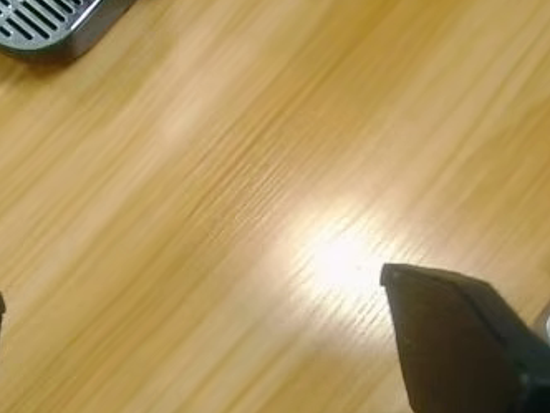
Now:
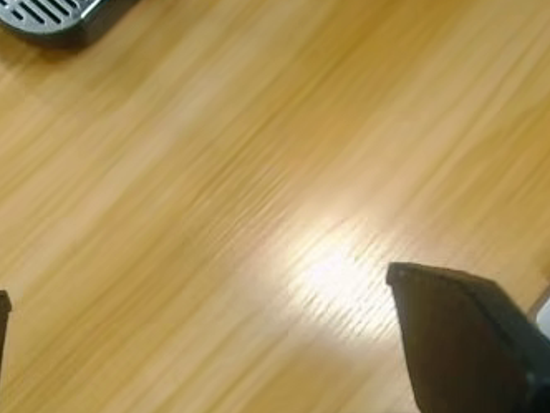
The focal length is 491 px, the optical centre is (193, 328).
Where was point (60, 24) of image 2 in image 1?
[48, 38]
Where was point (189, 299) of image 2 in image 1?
[190, 314]
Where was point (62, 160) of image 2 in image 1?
[56, 176]
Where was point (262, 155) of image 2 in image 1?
[260, 163]
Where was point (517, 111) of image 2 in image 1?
[524, 108]
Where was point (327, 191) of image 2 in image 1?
[328, 199]
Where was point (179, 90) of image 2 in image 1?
[174, 99]
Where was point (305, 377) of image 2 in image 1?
[310, 390]
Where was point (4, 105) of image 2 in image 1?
out of view
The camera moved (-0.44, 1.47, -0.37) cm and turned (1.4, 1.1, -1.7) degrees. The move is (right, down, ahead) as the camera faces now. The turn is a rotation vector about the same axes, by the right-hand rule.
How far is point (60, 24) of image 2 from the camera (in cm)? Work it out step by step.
In image 1: (48, 38)
Lens distortion: small
Corrected for the turn = (48, 38) rotated by (-1.4, -1.1, 1.7) degrees = (48, 48)
Parallax in y = 48 − 24 = 24 px
Pixels from centre = 48 − 328 = -280 px
Depth = (focal length × move down − pixels from centre × move ahead) ÷ parallax = (491 × 1.47 − (-280) × (-0.37)) ÷ 24 = (721.77 − 103.6) ÷ 24 = 618.17 ÷ 24 = 25.8 cm
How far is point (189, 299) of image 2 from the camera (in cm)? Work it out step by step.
In image 1: (190, 314)
Lens distortion: small
Corrected for the turn = (190, 314) rotated by (-1.4, -1.1, 1.7) degrees = (181, 326)
Parallax in y = 326 − 299 = 27 px
Pixels from centre = 326 − 328 = -2 px
Depth = (focal length × move down − pixels from centre × move ahead) ÷ parallax = (491 × 1.47 − (-2) × (-0.37)) ÷ 27 = (721.77 − 0.74) ÷ 27 = 721.03 ÷ 27 = 26.7 cm
